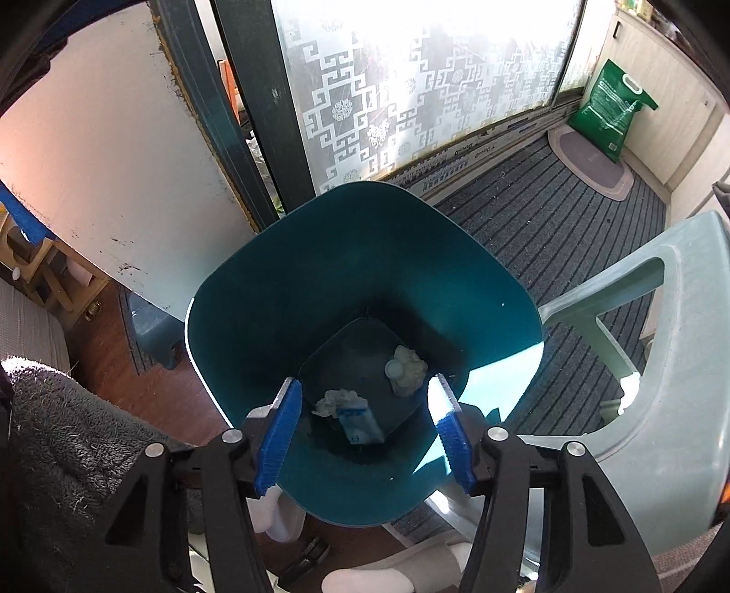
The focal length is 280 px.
Tell me how far into the scene point (504, 365) sits, measured from the camera. (Unit: millimeters) No need to be exact. Return JSON.
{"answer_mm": 221}
Point to the teal trash bin. Return JSON.
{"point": [365, 237]}
